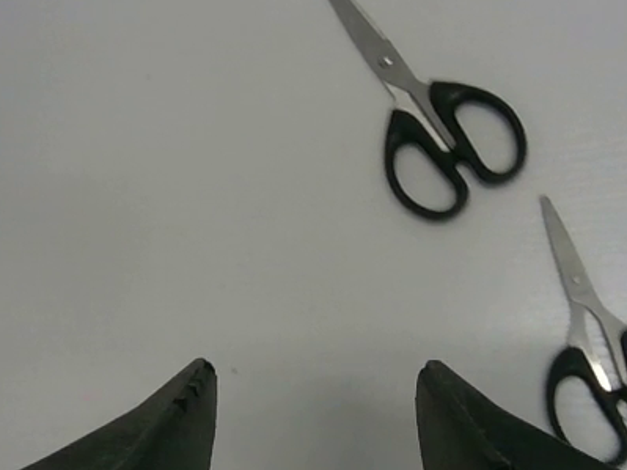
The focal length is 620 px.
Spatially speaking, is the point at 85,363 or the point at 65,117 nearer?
the point at 85,363

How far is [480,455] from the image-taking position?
0.086 metres

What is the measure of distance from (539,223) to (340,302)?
0.097m

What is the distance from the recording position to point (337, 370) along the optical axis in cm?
28.6

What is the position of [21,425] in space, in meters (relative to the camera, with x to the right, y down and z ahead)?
(-0.163, 0.106, 0.339)

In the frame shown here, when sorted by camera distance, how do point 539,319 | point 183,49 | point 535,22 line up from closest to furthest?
point 539,319 < point 535,22 < point 183,49

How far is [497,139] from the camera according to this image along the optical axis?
28.3cm

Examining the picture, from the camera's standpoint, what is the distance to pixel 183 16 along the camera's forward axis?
362mm

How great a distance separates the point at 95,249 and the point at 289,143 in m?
0.126

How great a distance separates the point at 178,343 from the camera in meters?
0.317

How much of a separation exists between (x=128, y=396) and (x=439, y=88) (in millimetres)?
220

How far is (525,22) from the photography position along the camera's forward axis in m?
0.293

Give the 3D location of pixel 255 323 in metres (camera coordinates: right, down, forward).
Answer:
(-0.029, 0.044, 0.305)

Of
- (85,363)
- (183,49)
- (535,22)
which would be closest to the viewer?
(535,22)

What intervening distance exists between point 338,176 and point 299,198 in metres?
0.023

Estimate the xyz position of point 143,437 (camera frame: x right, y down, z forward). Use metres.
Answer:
(-0.026, 0.031, 0.093)

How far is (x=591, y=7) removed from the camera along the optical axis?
0.284 m

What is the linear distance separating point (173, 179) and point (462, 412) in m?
0.264

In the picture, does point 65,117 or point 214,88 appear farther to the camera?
point 65,117

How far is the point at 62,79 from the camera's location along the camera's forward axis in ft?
1.256

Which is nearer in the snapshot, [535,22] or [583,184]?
[583,184]

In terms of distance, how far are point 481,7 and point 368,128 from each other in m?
0.078

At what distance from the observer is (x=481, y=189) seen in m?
0.282
